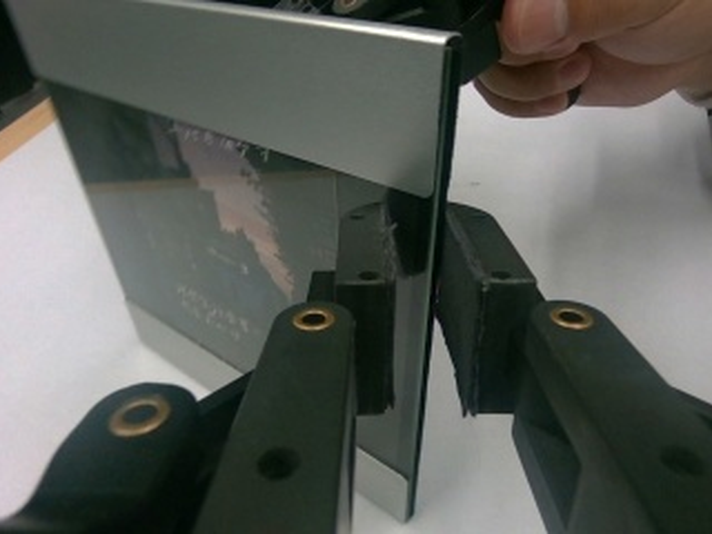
The z-distance from the camera to the point at column 626, row 47 is sixteen centimetres.
Looking at the point at column 466, row 350 and the point at column 143, row 370, the camera sits closer to the point at column 466, row 350.
Between the point at column 635, row 292 and the point at column 243, row 470, the one closer to the camera is the point at column 243, row 470.
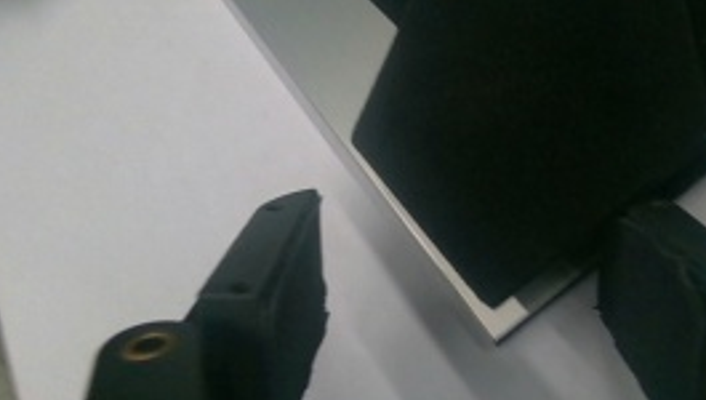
The z-distance from the camera to the point at column 542, row 326 is eleven centimetres.
Looking at the point at column 118, row 150 and the point at column 672, row 209, the camera sits closer to the point at column 672, row 209.
Between the point at column 33, row 172 and the point at column 454, row 185, the one closer to the camera is the point at column 454, row 185.
